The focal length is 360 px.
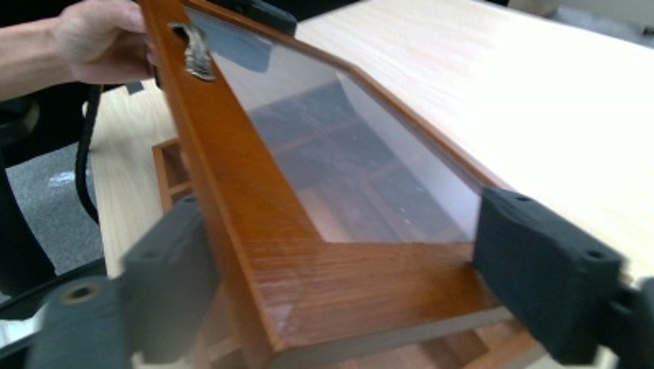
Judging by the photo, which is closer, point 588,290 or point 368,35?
point 588,290

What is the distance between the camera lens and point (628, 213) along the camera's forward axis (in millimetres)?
265

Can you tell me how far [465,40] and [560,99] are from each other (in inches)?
6.57

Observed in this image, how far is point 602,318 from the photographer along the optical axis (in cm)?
7.1

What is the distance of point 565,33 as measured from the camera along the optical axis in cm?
46.9

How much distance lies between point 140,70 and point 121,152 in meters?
0.101

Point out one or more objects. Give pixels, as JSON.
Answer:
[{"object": "small metal latch", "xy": [190, 53]}, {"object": "lid", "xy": [340, 269]}]

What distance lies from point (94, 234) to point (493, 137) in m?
1.274

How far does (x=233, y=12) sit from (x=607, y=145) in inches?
13.47

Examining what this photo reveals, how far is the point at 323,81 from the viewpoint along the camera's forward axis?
259 mm

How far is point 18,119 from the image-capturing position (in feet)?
1.112

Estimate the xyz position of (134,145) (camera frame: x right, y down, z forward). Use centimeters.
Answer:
(-22.1, -4.4, 40.2)

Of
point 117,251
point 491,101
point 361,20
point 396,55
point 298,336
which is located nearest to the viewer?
point 298,336

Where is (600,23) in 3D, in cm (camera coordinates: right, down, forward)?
(160.0, -94.0, 213.1)

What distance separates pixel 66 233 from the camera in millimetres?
1192

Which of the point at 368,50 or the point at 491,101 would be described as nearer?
the point at 491,101

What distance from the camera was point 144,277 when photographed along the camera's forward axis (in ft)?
0.217

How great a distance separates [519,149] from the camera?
325 mm
